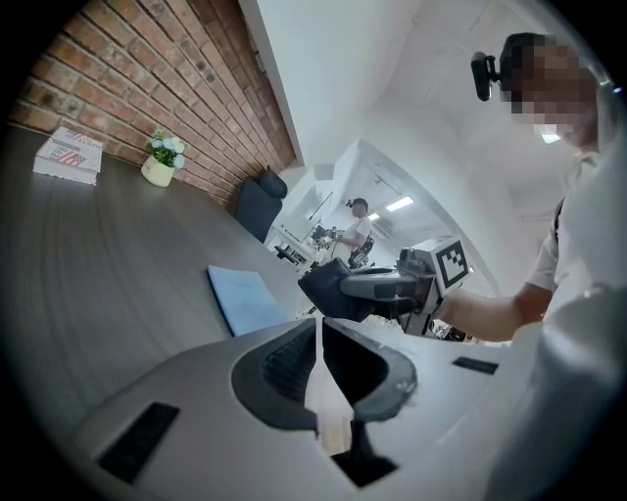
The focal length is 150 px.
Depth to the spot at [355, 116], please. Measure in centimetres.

about 131.7 cm

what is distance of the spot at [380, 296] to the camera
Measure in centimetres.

about 18.3 cm

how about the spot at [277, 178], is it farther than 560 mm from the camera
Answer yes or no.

yes

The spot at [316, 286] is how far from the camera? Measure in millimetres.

about 213 mm

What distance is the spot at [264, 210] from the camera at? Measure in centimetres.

about 117.3 cm

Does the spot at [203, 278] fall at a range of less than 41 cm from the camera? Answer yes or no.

yes

